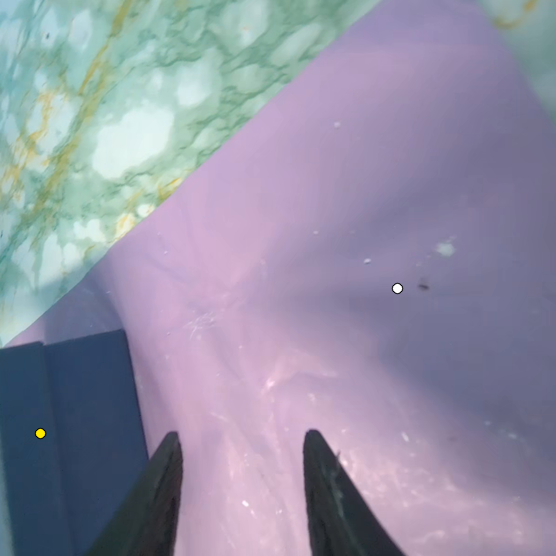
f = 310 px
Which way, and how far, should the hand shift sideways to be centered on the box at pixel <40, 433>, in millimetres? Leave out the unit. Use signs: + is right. -96
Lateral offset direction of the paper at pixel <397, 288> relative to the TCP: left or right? right
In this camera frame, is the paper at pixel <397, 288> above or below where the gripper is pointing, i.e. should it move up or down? up
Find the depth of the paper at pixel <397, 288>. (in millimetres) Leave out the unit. 113
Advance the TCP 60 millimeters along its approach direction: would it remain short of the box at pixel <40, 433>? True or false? False.
